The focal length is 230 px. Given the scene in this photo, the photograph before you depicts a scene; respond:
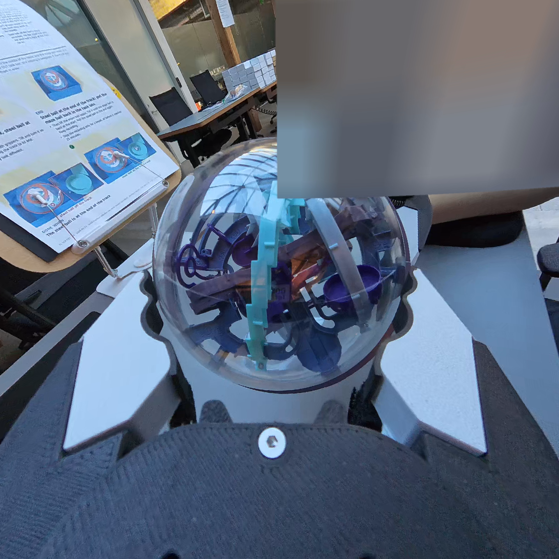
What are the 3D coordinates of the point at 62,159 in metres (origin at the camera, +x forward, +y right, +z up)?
(0.382, -0.353, 0.195)

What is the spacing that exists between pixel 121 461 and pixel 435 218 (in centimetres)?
38.4

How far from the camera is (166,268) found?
0.388ft

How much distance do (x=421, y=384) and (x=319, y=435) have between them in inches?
1.35

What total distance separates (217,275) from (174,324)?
0.112ft

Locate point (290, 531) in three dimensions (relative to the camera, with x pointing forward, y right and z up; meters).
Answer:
(0.039, 0.002, -0.042)

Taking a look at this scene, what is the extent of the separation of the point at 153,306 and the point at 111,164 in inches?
18.56

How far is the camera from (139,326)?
8.5cm

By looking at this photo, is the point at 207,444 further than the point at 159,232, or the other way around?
the point at 159,232

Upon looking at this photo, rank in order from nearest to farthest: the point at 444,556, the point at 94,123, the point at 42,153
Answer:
the point at 444,556 → the point at 42,153 → the point at 94,123

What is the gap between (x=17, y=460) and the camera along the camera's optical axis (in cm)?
5.1

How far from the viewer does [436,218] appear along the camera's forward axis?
0.320 m

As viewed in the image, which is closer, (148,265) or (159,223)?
(159,223)

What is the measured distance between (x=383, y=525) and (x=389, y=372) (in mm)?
36

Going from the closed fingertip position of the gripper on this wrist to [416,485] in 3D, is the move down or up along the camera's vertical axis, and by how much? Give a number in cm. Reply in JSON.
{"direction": "down", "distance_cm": 5.3}

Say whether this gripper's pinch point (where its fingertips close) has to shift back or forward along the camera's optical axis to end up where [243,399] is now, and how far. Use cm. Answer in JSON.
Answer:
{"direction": "forward", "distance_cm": 11.7}

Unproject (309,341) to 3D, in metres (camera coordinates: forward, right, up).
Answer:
(0.116, 0.015, -0.031)

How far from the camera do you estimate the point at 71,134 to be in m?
0.393

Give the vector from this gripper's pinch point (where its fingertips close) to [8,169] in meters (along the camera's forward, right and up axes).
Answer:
(0.186, -0.390, 0.144)

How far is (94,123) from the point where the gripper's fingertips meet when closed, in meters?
0.496

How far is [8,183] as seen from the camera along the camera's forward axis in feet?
1.108

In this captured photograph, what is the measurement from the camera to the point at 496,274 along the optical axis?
11.20 inches

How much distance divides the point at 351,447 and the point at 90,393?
6.8cm

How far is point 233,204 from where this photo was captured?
0.383 feet

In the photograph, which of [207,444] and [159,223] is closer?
[207,444]

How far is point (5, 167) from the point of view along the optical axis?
337 millimetres

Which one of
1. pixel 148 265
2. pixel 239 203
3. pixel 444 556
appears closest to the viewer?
pixel 444 556
